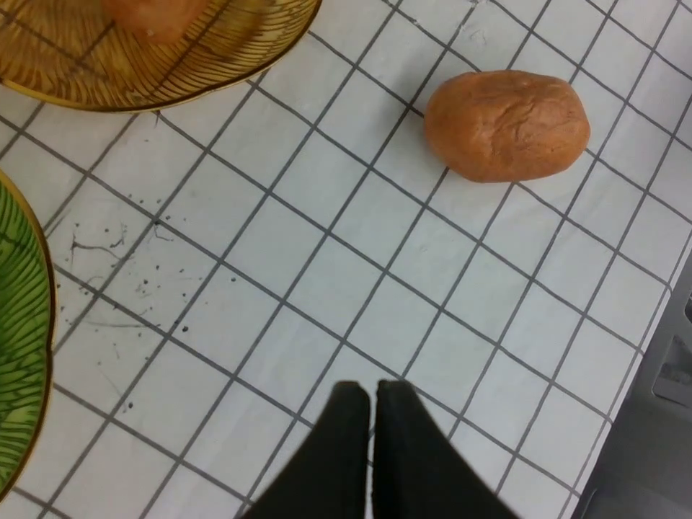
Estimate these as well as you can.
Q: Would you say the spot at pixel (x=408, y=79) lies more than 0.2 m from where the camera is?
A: Yes
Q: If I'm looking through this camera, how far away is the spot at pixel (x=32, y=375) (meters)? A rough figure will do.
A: 0.30 m from the camera.
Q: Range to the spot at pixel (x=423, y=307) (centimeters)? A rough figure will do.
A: Maybe 38 cm.
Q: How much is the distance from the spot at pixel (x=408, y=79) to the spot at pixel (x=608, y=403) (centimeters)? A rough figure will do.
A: I'd say 23 cm.
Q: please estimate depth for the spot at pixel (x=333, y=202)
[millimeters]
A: It's 375 mm away.
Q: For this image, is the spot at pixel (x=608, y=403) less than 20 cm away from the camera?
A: No
